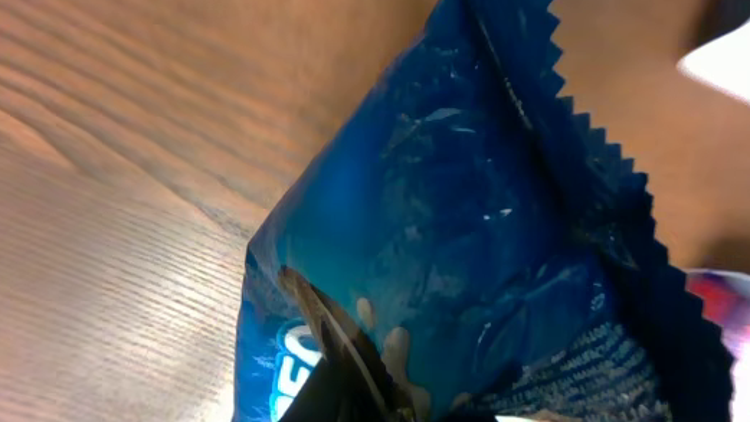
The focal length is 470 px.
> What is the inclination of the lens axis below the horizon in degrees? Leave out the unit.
80
